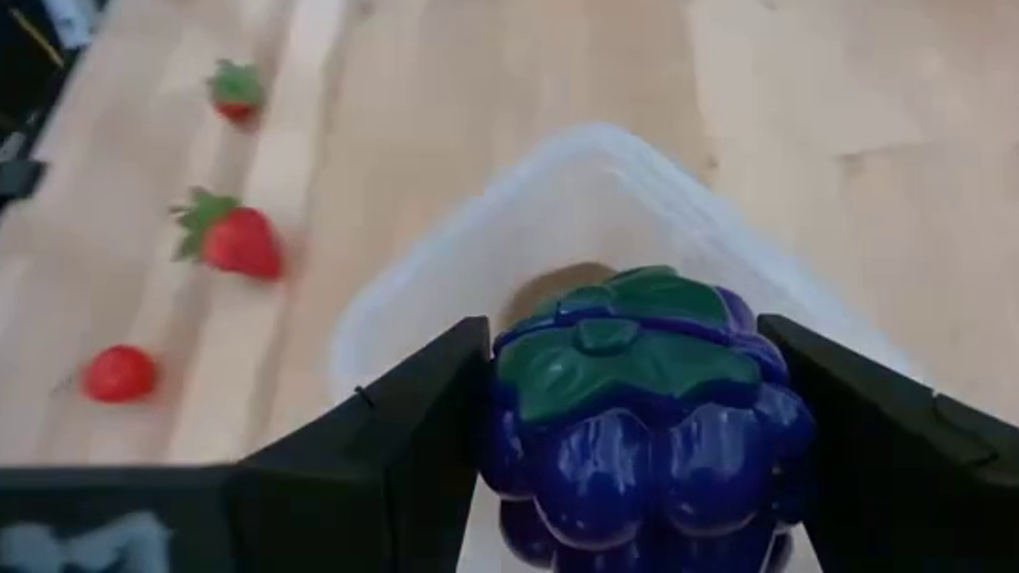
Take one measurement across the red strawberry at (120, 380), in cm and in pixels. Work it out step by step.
Real size ≈ 2.4 cm
Edges: (120, 345), (120, 402)
Size in pixels = 402 - 345 = 57 px
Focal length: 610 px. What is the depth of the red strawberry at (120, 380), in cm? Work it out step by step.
Distance = focal length · real size / size in pixels = 610 · 2.4 / 57 = 25.7 cm
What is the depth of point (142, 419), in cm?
26.7
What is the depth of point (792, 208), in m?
0.225
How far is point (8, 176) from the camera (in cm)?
37.6
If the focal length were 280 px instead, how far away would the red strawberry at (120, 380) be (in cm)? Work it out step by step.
Distance = focal length · real size / size in pixels = 280 · 2.4 / 57 = 11.8 cm
